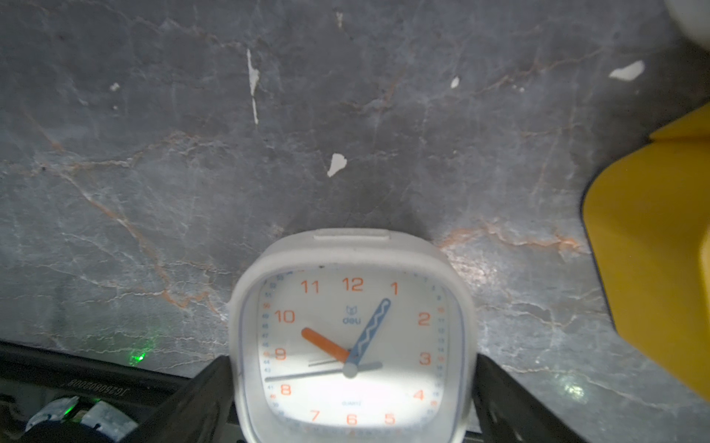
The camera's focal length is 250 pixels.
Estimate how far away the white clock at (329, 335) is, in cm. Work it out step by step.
Actual span ~ 8.5 cm
Opposite edges: (228, 335), (476, 335)
Apparent span = 476 - 228 = 248 px
Depth = focal length * actual span / apparent span = 250 * 8.5 / 248 = 8.6 cm
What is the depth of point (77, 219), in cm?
12.1
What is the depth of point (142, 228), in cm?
12.1
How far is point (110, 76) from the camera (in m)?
0.10
